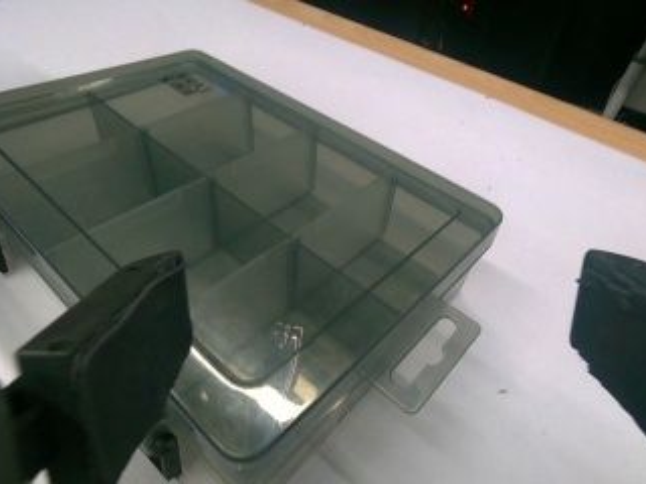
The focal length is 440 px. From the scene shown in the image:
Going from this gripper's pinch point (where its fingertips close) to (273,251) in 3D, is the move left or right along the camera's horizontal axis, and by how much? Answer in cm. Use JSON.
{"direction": "left", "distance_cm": 3.1}

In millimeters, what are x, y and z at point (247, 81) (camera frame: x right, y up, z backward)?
(-40, 86, -236)

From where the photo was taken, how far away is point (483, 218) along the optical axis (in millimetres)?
167

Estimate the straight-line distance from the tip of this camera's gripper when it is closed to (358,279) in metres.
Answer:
0.032

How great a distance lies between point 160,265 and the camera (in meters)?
0.085

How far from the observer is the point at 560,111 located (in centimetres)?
38.5

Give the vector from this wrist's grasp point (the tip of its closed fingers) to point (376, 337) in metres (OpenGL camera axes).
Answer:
(0.001, -0.020, -0.009)

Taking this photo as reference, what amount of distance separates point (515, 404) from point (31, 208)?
0.184 m

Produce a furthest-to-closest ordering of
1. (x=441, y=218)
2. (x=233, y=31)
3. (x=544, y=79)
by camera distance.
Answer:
(x=544, y=79)
(x=233, y=31)
(x=441, y=218)

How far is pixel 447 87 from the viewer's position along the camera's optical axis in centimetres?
35.3

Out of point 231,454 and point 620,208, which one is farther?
point 620,208

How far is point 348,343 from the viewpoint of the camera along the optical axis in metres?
0.118

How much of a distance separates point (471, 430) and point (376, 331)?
6.4cm

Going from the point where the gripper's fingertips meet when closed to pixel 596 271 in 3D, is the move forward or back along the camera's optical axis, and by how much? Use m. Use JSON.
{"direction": "back", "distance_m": 0.029}

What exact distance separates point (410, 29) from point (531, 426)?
4.816 ft

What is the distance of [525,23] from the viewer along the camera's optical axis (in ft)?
4.703

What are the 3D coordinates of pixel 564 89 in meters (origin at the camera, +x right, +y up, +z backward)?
(0.877, 0.554, -1.546)

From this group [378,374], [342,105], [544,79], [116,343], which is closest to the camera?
[116,343]

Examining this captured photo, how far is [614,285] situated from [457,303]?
118 mm

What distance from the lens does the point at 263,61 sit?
0.363m

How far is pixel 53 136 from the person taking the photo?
0.709 ft

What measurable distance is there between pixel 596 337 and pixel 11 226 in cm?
17.2

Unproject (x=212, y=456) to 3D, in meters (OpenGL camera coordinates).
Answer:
(-0.025, -0.049, -0.101)

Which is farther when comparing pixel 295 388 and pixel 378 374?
pixel 378 374

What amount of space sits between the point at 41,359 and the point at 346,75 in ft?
1.114

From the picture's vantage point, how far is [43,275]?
0.145 m

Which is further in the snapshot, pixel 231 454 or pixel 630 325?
pixel 231 454
